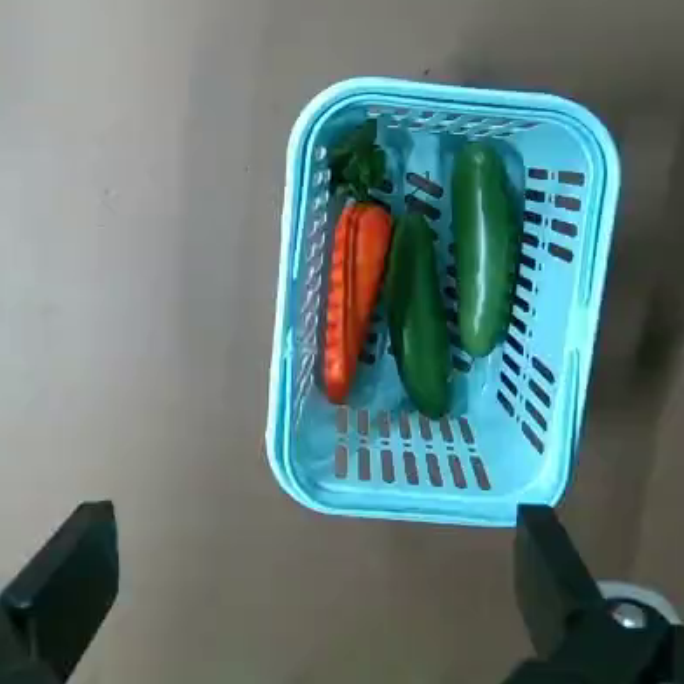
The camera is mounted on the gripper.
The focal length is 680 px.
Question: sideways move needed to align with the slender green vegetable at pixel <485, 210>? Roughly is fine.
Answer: Approximately 4 in to the right.

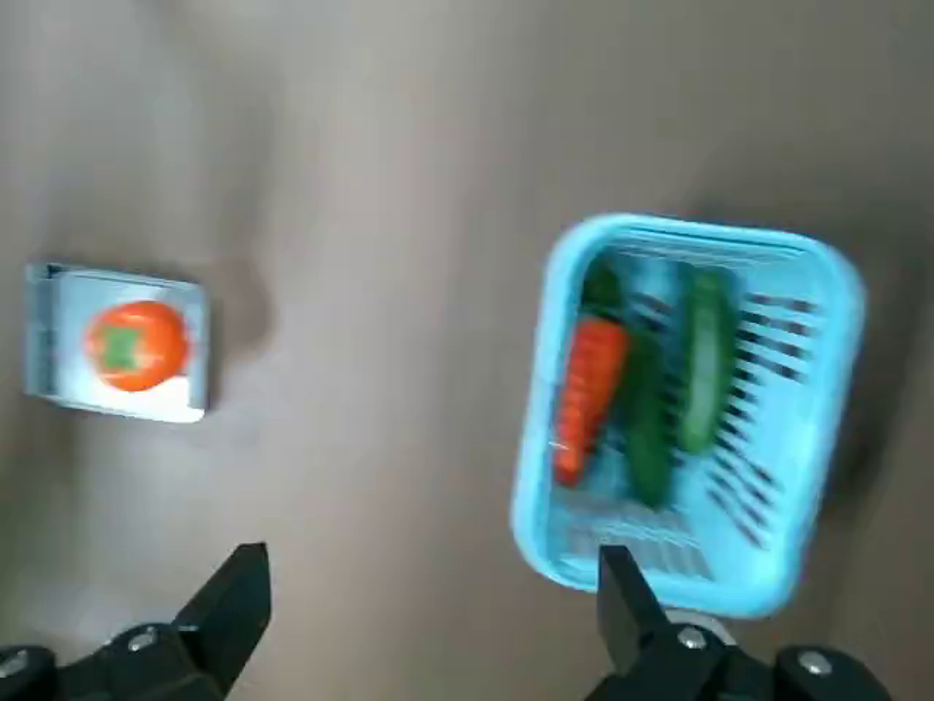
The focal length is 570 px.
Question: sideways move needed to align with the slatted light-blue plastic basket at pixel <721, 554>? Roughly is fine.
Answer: Approximately 8 in to the right.

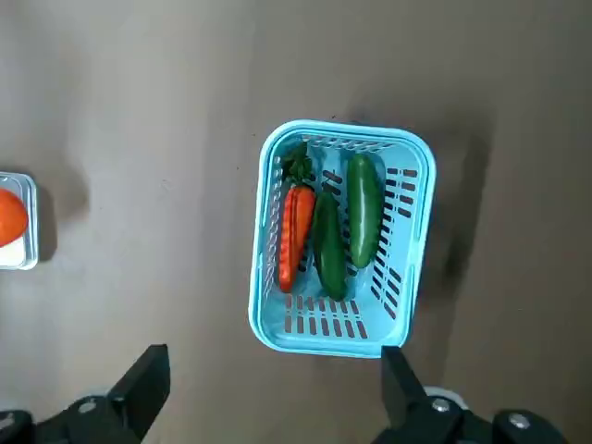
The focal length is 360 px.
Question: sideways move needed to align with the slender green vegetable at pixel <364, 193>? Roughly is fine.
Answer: Approximately 4 in to the right.

